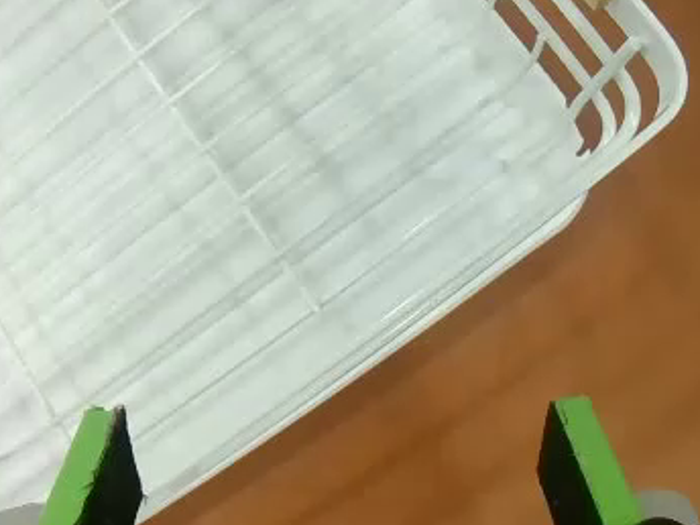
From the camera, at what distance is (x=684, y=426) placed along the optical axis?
10.90 inches

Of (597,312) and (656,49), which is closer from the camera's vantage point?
(656,49)

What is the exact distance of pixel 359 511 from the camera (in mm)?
287

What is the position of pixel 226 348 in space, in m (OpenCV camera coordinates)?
(-0.049, 0.035, 0.293)

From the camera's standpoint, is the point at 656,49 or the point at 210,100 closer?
the point at 656,49

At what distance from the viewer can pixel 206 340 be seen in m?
0.29

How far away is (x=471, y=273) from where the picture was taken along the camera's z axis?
277 millimetres

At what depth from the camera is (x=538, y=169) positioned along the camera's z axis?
285mm

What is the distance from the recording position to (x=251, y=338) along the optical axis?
29.2cm

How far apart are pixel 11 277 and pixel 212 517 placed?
137mm

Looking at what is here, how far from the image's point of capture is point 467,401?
0.936ft

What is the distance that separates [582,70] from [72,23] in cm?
22.3

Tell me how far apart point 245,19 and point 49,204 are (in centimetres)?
11.7

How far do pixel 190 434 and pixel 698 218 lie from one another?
0.23 m

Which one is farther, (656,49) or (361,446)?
(361,446)

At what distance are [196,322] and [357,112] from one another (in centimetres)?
10.7

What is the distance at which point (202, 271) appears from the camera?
0.970 feet

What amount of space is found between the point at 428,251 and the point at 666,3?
0.15 metres

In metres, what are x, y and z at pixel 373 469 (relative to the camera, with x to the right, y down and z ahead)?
(0.010, 0.082, 0.287)

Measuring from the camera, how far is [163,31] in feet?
0.99

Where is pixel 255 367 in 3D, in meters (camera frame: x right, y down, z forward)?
(-0.038, 0.042, 0.291)
